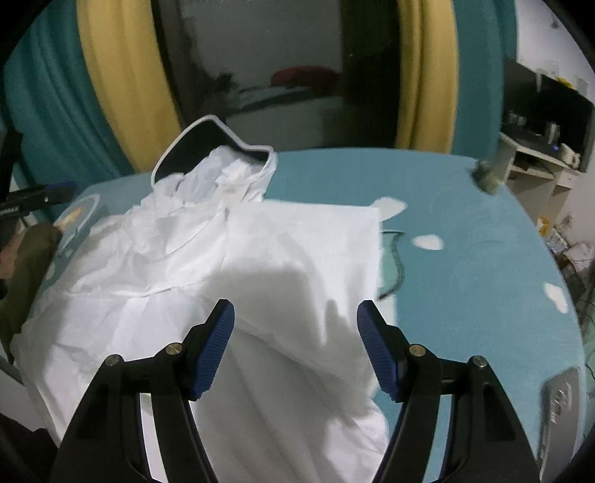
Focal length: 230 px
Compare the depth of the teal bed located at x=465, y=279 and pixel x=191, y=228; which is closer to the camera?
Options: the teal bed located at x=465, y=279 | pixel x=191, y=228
the teal bed located at x=465, y=279
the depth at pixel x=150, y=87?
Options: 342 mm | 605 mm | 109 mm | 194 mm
342 mm
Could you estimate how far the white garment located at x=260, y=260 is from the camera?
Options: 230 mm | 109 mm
230 mm
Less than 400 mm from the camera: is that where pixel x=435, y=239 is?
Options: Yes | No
Yes
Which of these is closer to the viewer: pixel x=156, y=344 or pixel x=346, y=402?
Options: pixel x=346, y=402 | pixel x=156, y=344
pixel x=346, y=402
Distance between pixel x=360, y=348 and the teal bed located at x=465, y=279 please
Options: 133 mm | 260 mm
133 mm
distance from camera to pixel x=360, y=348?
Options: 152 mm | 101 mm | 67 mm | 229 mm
152 mm
